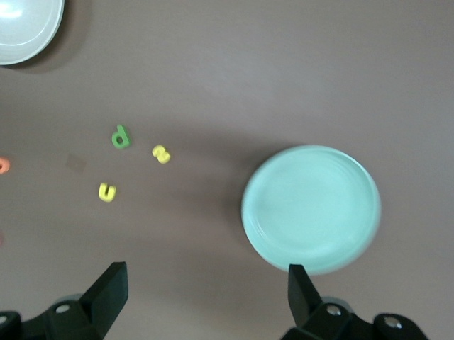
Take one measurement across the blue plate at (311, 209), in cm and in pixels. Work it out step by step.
Actual size ≈ 20.1 cm
Edges: (242, 199), (378, 218)
Apparent size = sqrt((378 - 242)^2 + (218 - 199)^2) = 137 px
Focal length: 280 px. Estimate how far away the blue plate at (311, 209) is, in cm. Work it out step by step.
Depth = focal length * actual size / apparent size = 280 * 20.1 / 137 = 41.1 cm
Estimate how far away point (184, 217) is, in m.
0.439
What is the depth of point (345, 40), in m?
0.368
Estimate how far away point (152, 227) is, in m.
0.445
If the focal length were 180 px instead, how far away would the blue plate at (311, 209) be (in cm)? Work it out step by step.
Depth = focal length * actual size / apparent size = 180 * 20.1 / 137 = 26.4 cm
